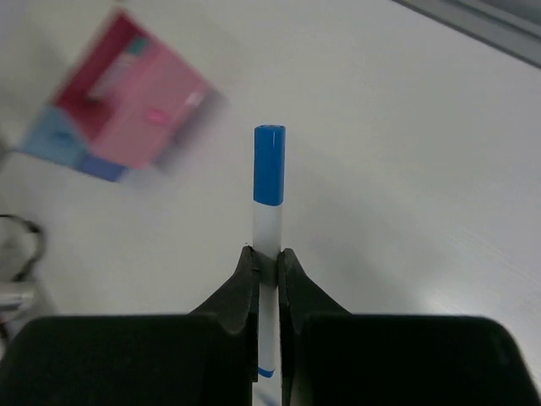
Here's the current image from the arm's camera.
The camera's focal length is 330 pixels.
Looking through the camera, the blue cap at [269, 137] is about 5 in away.
